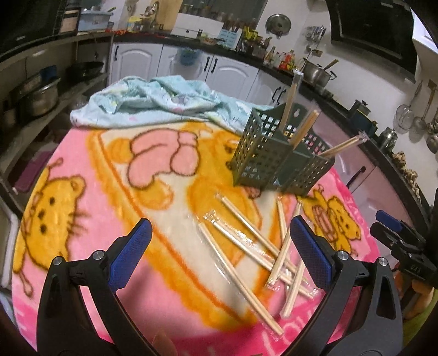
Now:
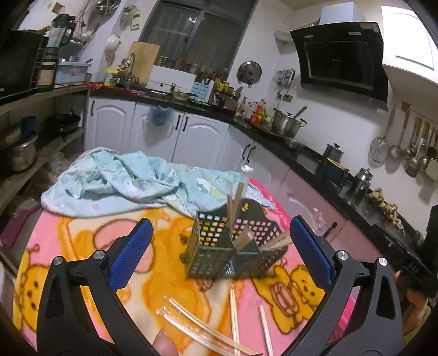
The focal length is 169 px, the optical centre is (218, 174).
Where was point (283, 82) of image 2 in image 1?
[312, 37]
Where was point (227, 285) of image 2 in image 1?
[275, 197]
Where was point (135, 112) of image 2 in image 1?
[162, 54]
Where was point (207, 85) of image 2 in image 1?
[235, 33]
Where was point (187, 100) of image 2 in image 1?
[215, 45]
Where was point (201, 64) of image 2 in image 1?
[228, 13]
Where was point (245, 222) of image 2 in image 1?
[294, 130]
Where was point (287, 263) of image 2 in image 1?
[324, 191]
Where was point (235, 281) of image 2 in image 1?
[281, 194]
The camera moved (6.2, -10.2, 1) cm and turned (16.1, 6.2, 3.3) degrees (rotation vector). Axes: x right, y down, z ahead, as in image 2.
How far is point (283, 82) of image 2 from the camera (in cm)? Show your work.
Same point in image 1: (312, 37)
Lens distortion: too large to triangulate
Depth by eye ~ 161.8 cm
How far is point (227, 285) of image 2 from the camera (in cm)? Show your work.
Same point in image 1: (275, 197)
Lens distortion: too large to triangulate
Depth by eye ~ 28.9 cm
